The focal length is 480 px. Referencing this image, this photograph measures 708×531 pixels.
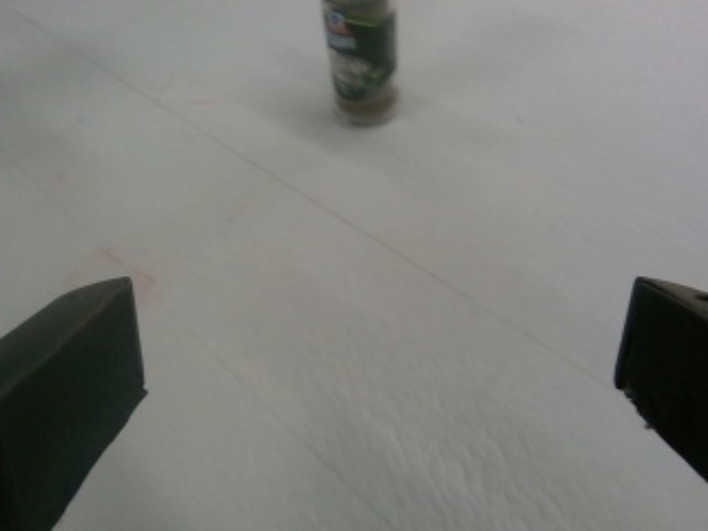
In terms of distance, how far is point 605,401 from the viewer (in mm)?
185

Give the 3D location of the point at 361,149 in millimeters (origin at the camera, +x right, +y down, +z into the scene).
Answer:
(4, -66, 274)

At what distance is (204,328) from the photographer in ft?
0.71

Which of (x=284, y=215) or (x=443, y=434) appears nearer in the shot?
(x=443, y=434)

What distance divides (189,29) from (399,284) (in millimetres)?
283

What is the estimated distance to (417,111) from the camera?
0.945 ft

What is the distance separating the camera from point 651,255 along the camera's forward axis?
8.63 inches

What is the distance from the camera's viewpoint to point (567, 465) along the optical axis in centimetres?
17.3

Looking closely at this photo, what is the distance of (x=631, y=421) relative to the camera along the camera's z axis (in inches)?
7.10

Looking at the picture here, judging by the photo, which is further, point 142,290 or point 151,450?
point 142,290

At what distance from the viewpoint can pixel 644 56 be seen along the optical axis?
0.975ft

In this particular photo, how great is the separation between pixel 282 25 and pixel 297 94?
0.284ft

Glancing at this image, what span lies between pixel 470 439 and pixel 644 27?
11.48 inches

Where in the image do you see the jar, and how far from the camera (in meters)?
(359, 60), 0.246 meters

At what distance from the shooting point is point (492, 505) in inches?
6.63

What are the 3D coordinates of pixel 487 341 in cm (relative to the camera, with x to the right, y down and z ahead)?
(5.5, 3.2, 20.2)

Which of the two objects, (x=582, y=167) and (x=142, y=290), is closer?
(x=142, y=290)

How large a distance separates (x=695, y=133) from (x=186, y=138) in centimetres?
28.5
